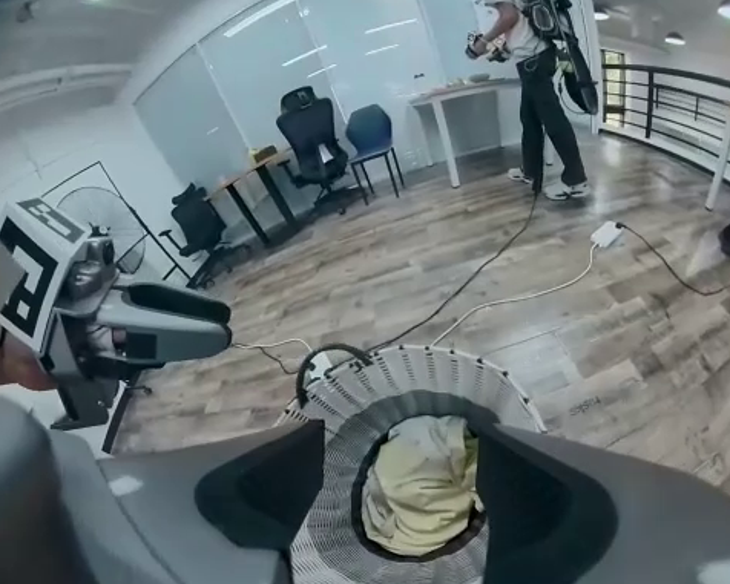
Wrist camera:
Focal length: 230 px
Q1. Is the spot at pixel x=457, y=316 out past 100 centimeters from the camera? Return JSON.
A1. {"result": false}

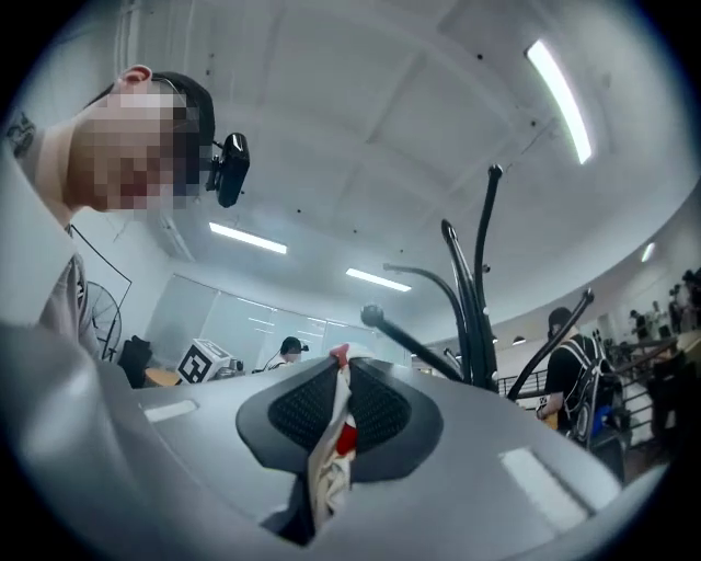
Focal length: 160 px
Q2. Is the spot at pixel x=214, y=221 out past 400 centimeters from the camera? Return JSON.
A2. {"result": false}

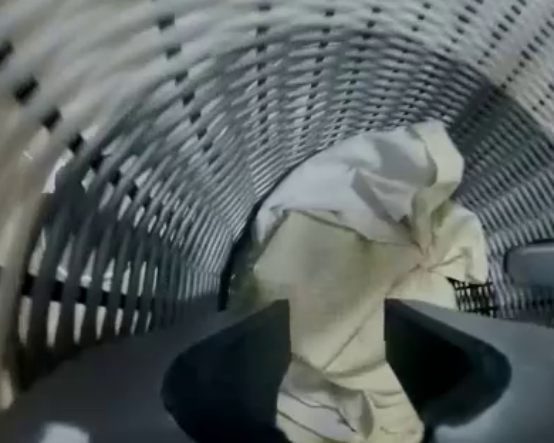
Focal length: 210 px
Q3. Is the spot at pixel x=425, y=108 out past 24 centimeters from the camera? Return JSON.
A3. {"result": false}

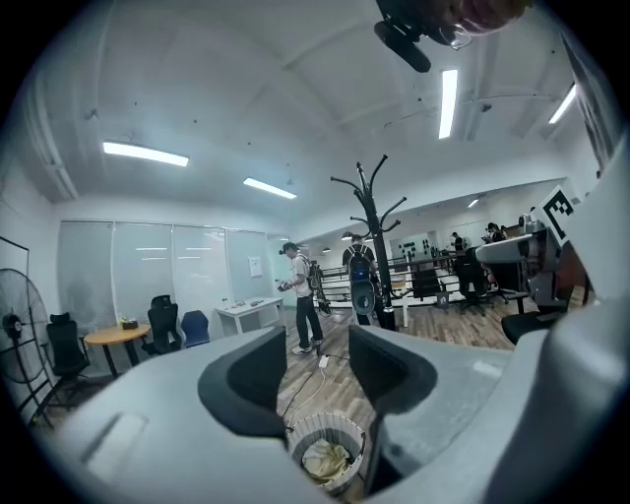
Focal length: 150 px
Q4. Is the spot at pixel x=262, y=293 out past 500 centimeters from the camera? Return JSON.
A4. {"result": false}

